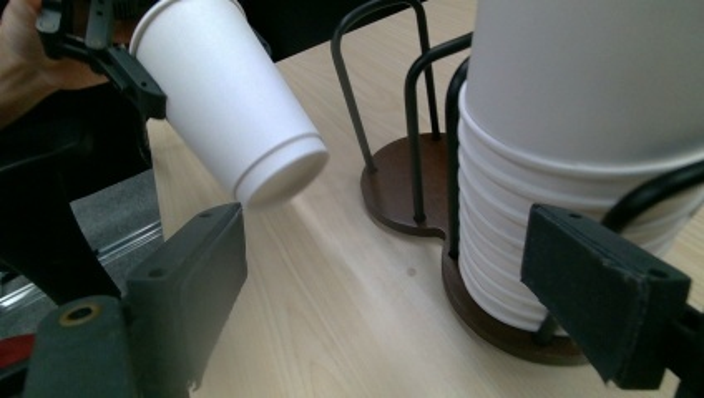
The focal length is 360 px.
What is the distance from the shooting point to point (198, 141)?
0.198 m

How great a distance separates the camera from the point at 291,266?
25.9 centimetres

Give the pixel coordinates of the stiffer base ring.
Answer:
(276, 176)

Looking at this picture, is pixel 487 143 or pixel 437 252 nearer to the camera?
pixel 487 143

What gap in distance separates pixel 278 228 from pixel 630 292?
248 millimetres

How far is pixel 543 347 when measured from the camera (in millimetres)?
178

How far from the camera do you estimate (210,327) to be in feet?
0.245

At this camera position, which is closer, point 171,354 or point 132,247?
point 171,354

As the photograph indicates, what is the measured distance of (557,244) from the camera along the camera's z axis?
85 millimetres

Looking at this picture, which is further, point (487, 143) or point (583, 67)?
point (487, 143)

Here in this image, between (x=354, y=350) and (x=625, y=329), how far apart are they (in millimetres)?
161

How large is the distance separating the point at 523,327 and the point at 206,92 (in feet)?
0.669

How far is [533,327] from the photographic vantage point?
17.7 cm

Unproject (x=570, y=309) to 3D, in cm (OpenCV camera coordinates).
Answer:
(5.0, 2.5, 8.2)

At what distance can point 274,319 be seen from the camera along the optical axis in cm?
23.1

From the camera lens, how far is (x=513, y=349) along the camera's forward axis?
7.19 inches

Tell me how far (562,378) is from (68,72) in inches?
14.20

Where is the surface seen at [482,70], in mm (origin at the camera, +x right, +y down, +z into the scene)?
(44, -43, 120)
